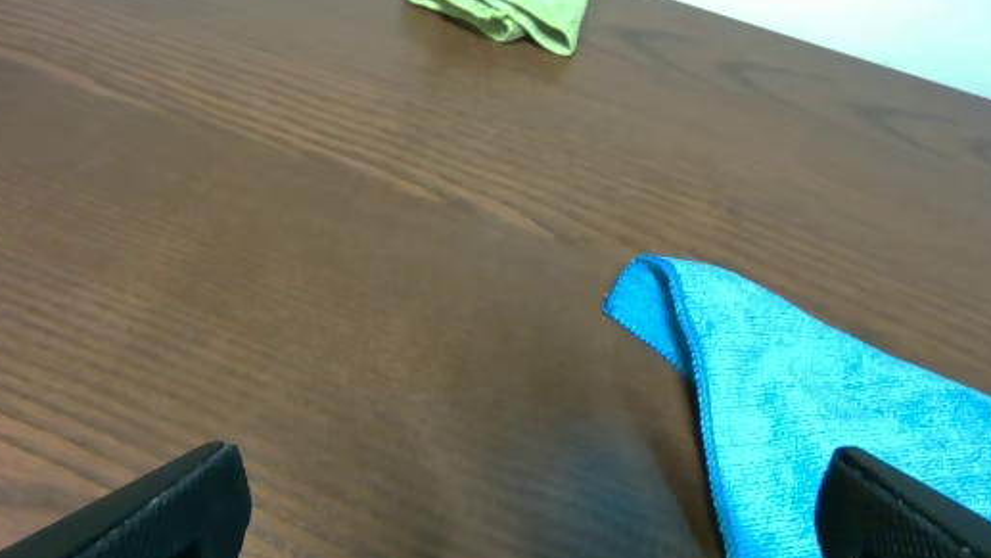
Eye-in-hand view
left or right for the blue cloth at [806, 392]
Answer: right
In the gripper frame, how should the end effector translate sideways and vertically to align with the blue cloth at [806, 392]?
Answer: right by 0.12 m, down by 0.09 m
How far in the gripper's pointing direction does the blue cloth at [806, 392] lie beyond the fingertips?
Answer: 0.14 m
